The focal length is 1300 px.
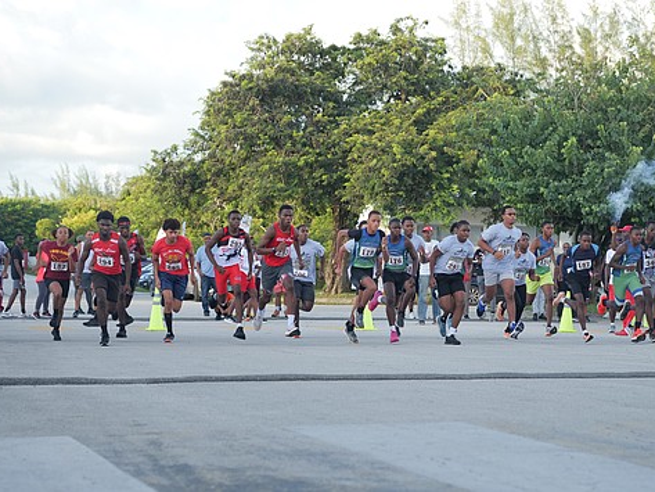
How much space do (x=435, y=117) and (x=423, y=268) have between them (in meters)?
22.5

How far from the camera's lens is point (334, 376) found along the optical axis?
12093 mm

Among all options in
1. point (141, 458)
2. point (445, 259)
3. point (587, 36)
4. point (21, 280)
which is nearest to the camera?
point (141, 458)

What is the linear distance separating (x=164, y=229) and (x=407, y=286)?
14.0 ft

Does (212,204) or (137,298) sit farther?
(212,204)

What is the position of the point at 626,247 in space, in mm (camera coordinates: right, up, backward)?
(4618, -21, -19905)

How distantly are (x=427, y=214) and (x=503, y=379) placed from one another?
3305 centimetres

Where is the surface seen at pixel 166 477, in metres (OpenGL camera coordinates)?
(-0.79, -1.14, -6.46)

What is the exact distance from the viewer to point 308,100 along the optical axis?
4904cm

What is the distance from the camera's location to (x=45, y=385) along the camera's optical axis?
11068 millimetres

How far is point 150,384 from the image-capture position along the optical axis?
11354 mm

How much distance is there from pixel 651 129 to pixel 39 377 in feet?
93.7

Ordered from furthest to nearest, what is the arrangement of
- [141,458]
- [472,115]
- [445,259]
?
1. [472,115]
2. [445,259]
3. [141,458]

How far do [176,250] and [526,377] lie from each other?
7672 mm

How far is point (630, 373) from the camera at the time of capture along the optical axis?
512 inches

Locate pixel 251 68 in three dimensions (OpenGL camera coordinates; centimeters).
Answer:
(-286, 667, -4906)

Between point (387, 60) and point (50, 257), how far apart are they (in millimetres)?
31425

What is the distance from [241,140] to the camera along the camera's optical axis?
4833 centimetres

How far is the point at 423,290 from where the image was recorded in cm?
2636

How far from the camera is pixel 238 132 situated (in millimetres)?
48081

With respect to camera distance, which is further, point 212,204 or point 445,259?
point 212,204

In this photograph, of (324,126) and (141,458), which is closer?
(141,458)

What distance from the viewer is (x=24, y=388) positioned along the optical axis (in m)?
10.8
